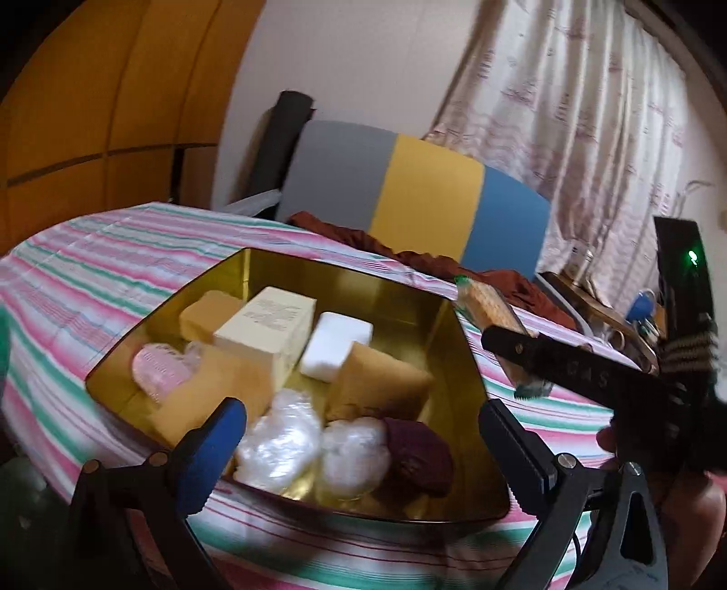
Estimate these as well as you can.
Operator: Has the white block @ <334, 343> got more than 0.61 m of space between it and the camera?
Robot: No
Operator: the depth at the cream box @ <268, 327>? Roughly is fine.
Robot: 0.20 m
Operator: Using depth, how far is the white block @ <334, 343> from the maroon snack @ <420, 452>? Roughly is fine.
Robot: 0.14 m
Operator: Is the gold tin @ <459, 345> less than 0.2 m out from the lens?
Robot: No
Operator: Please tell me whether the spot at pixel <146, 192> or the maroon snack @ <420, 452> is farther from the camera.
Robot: The spot at pixel <146, 192>
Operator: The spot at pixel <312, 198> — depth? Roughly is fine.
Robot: 0.99 m
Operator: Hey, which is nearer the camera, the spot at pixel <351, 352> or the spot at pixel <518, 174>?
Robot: The spot at pixel <351, 352>
